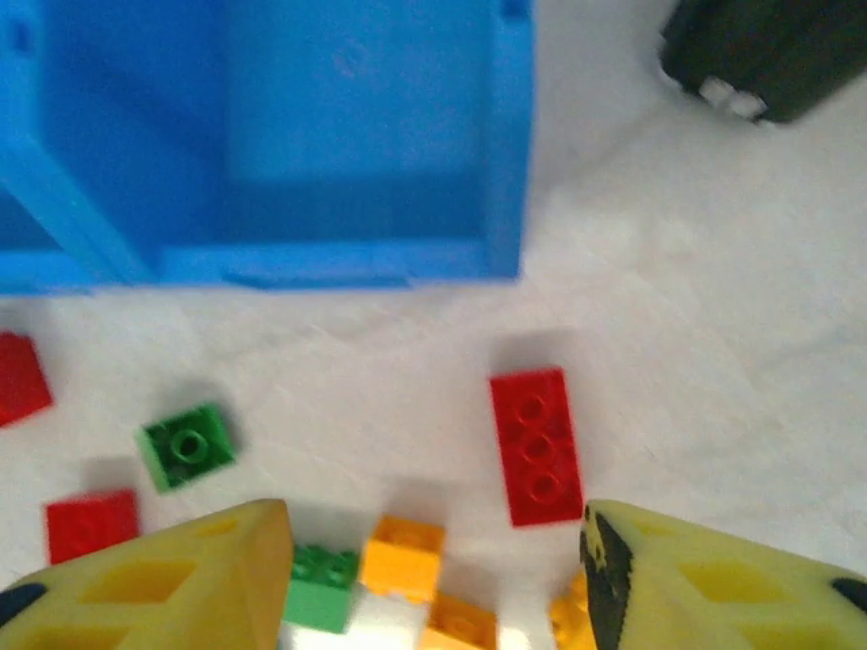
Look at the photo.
the green brick at pixel (187, 446) z-depth	0.242 metres.
the yellow-orange lego at pixel (401, 562) z-depth	0.216 metres.
the red lego at pixel (531, 402) z-depth	0.223 metres.
hand lateral shift for the yellow-orange lego at pixel (401, 562)	0.012 metres left.
wrist image vertical delta from the gripper's centerline to the yellow-orange lego at pixel (401, 562)	0.109 metres down.
the red lego at pixel (531, 402) side-to-side offset relative to the gripper	0.042 metres right.
